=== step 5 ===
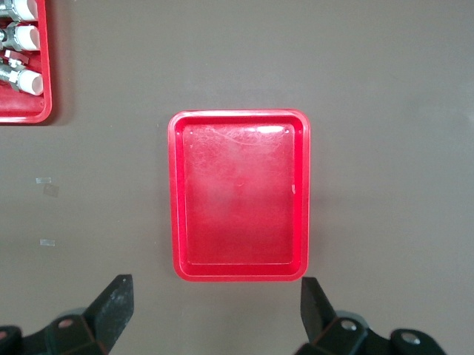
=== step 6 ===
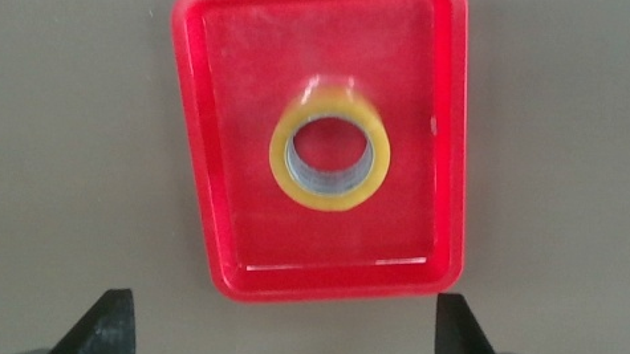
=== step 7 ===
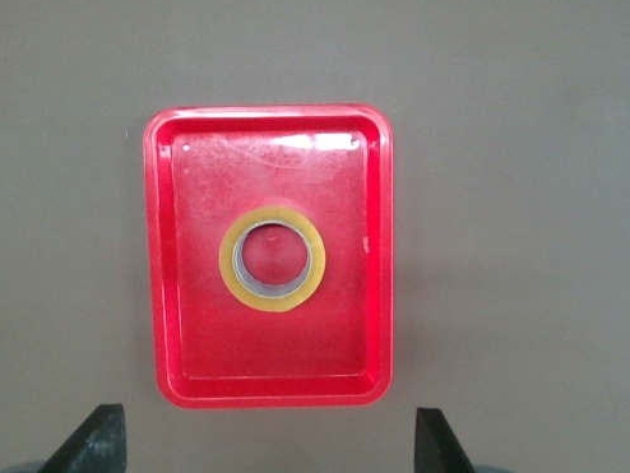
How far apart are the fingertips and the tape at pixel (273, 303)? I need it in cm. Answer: 36.1
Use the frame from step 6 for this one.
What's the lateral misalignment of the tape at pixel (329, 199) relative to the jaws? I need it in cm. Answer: 1.9 right
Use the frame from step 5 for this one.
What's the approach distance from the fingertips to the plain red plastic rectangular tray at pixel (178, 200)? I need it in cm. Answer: 39.2
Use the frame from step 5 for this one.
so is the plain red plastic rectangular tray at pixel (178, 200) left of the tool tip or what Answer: yes
